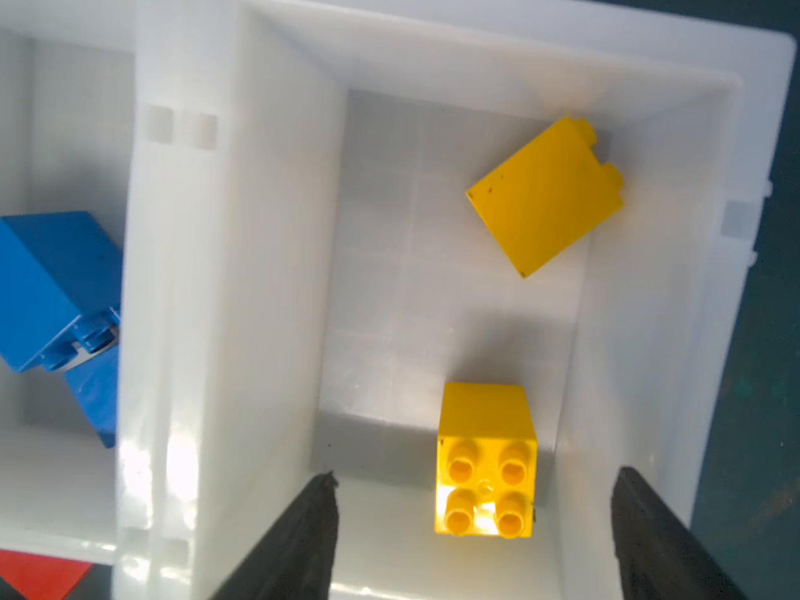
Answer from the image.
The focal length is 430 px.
If the wrist camera rolled 180 degrees about its lens axis, on which side of the yellow lego near (549,193) would the blue lego near (34,281) appear, right or left?
Right
Should I advise someone starting from the yellow lego near (549,193) to search to the left in the image for the blue lego near (34,281)?
Yes
